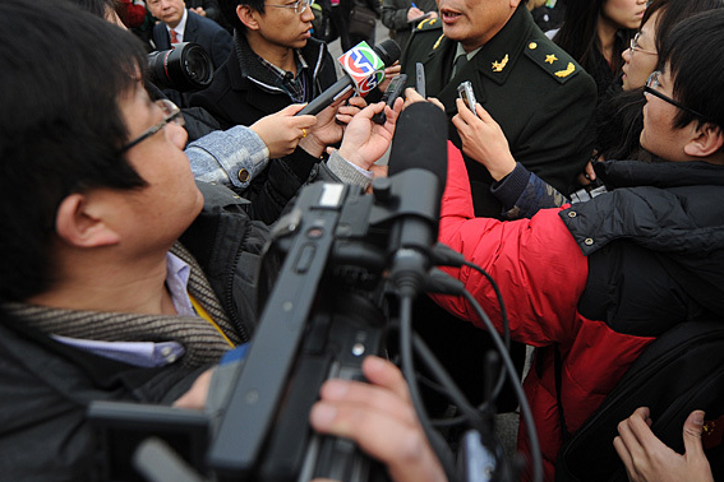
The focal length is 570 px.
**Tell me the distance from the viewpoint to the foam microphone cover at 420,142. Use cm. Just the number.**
64.7

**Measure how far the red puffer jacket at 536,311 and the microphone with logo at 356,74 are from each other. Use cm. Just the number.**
58.4

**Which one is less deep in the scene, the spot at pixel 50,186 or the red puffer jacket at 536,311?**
spot at pixel 50,186

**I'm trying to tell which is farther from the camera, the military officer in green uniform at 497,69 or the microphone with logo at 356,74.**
military officer in green uniform

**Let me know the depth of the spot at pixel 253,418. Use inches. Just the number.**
16.9

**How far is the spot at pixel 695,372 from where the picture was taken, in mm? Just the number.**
802

